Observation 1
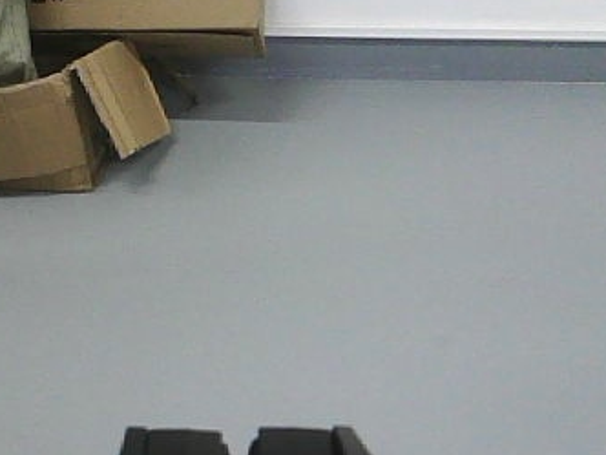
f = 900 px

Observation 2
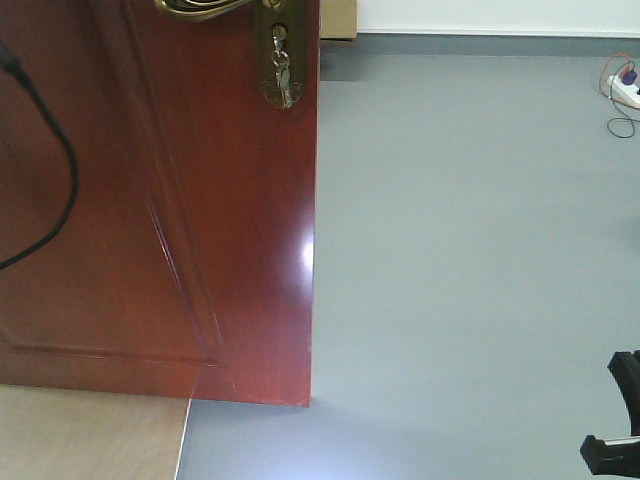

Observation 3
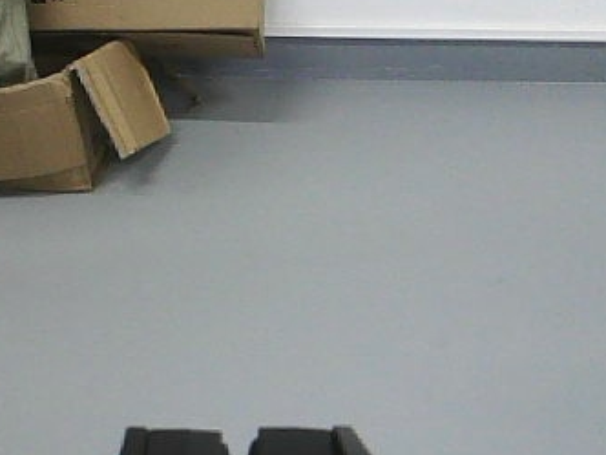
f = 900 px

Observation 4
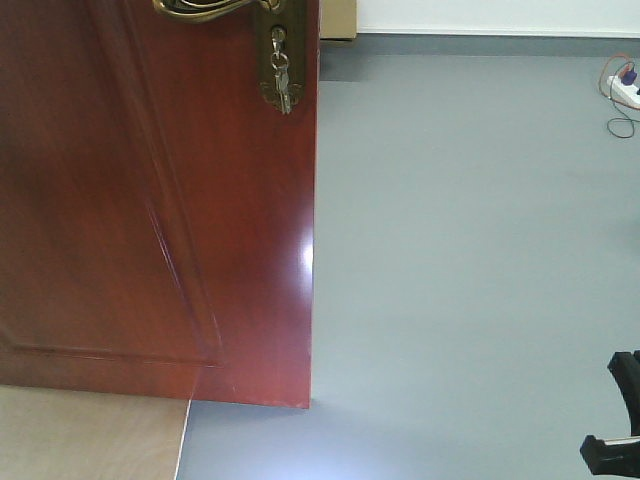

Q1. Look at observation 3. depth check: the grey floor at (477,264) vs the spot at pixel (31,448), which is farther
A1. the grey floor at (477,264)

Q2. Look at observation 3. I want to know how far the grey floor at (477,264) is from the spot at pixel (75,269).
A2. about 2.4 ft

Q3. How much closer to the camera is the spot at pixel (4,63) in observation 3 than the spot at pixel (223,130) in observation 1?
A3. 1.4 ft

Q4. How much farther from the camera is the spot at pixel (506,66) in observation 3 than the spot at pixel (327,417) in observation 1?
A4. 3.2 ft

